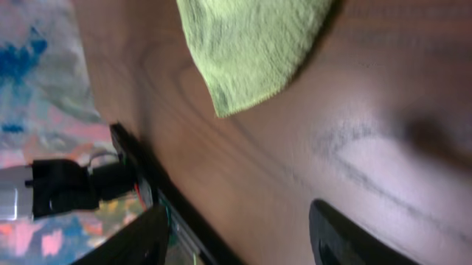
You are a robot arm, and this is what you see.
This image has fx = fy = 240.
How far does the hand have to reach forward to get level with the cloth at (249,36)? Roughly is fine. Something like 9 cm.
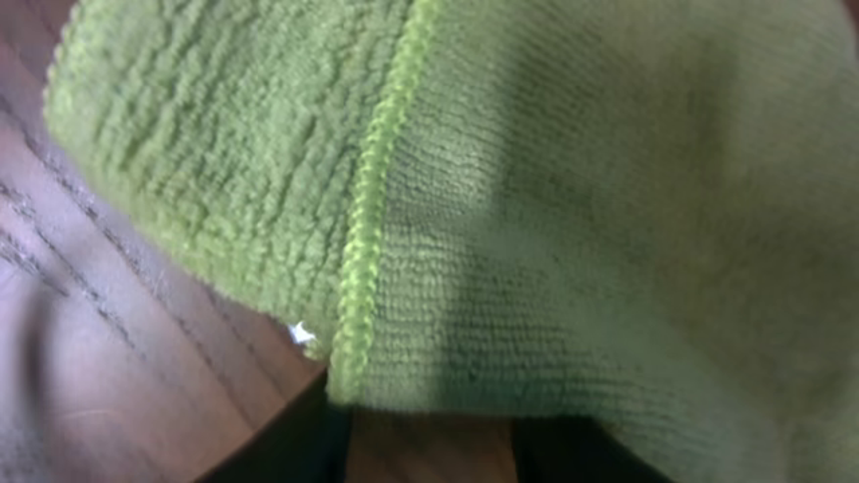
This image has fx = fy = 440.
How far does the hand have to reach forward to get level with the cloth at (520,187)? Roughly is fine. Something like 2 cm.
